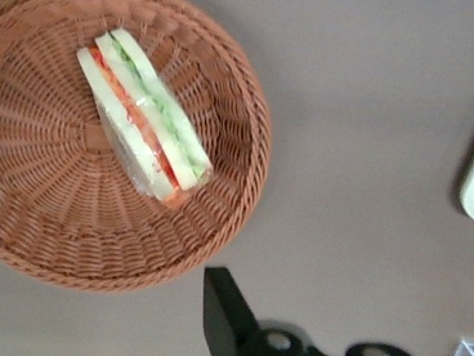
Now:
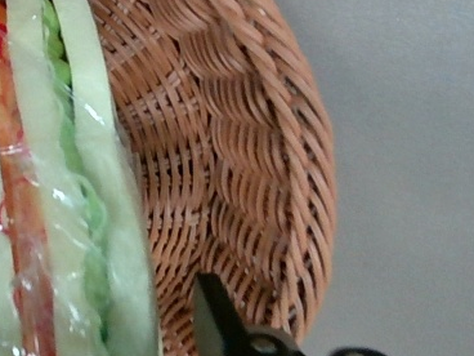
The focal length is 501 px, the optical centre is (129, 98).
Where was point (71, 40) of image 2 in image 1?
[128, 51]
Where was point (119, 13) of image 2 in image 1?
[142, 33]
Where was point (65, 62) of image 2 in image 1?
[129, 59]
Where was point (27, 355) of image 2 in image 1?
[154, 153]
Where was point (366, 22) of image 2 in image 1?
out of view
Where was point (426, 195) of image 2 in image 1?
[315, 64]
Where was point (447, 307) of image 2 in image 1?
[354, 117]
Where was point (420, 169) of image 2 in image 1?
[306, 53]
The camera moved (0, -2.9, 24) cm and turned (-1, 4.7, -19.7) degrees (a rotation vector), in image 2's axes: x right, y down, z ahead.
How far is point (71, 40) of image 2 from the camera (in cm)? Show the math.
Match in image 1: (128, 51)
Lens distortion: small
Without the rotation = (128, 51) rotated by (1, -4.7, 19.7) degrees = (105, 38)
Parallax in x = 105 − 71 = 34 px
Pixels from centre = 105 − 129 = -24 px
Depth = (focal length × move right − pixels from centre × move ahead) ÷ parallax = (501 × 0 − (-24) × 24) ÷ 34 = (0 − (-576)) ÷ 34 = 576 ÷ 34 = 16.9 cm
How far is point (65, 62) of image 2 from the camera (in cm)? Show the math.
Match in image 1: (129, 59)
Lens distortion: small
Without the rotation = (129, 59) rotated by (1, -4.7, 19.7) degrees = (103, 46)
Parallax in x = 103 − 65 = 38 px
Pixels from centre = 103 − 129 = -26 px
Depth = (focal length × move right − pixels from centre × move ahead) ÷ parallax = (501 × 0 − (-26) × 24) ÷ 38 = (0 − (-624)) ÷ 38 = 624 ÷ 38 = 16.4 cm
